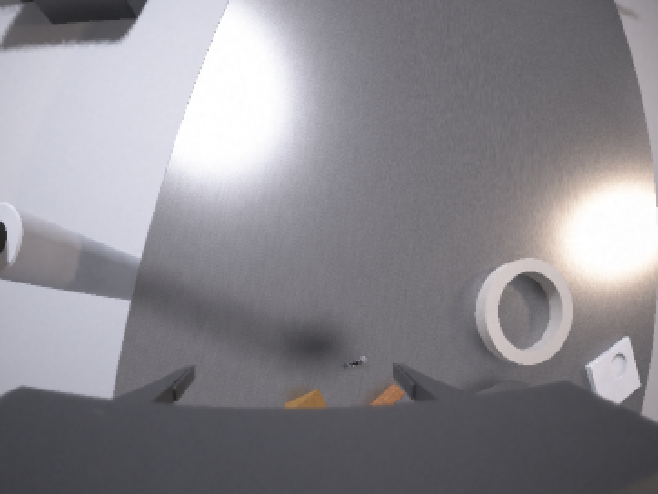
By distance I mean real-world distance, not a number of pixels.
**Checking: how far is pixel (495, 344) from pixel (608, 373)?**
6 inches

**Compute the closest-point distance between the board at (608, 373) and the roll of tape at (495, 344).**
2 inches

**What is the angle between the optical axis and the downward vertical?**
11°

